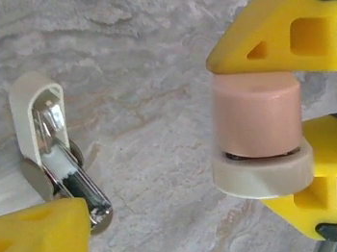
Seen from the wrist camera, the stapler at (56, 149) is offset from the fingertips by 9.5 centimetres to the left.
